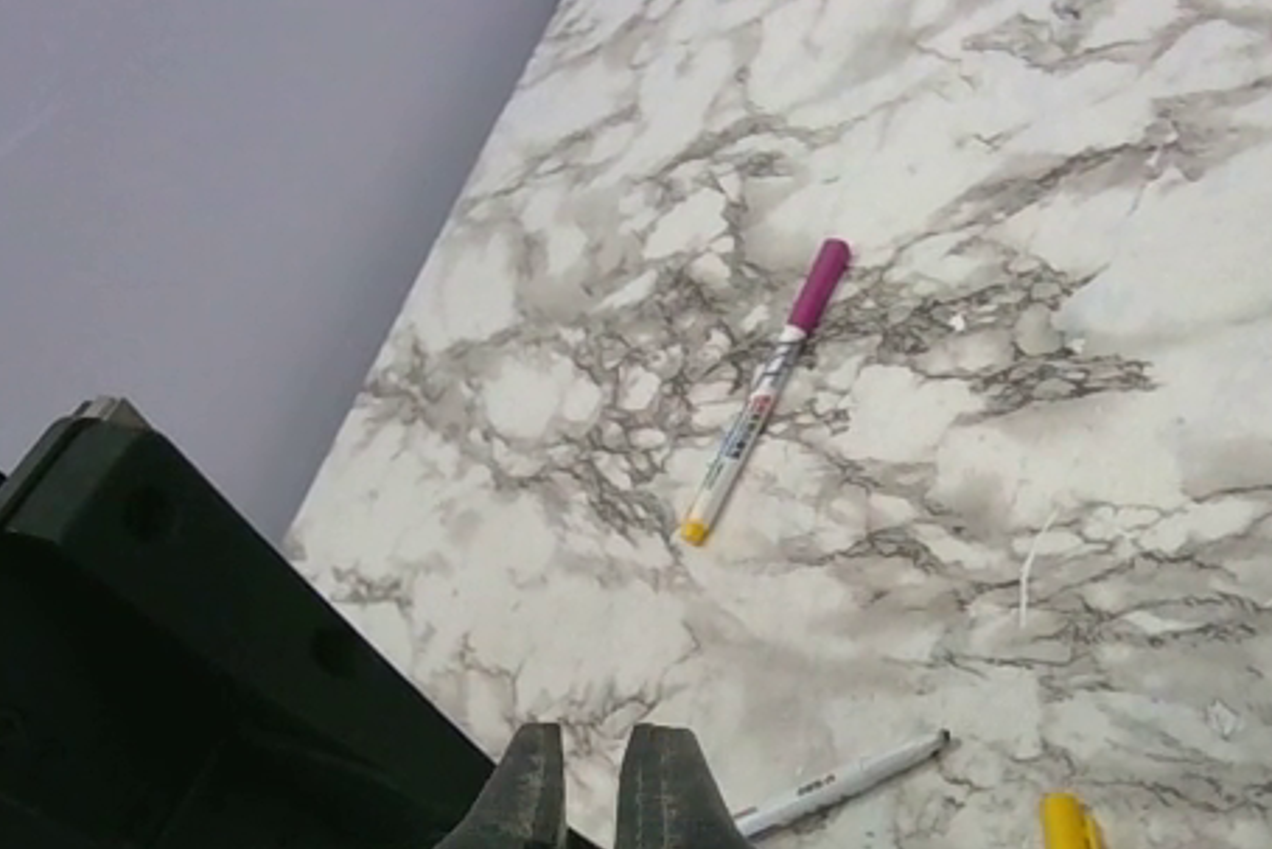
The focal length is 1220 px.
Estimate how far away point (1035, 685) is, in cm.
37.3
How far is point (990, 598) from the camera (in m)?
0.398
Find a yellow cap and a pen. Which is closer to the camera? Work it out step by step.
Yellow cap: at (1074, 844), depth ≈ 33.5 cm
Pen: at (827, 270), depth ≈ 50.9 cm
Comparison: 33.5 < 50.9
Answer: yellow cap
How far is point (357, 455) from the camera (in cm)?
75.9
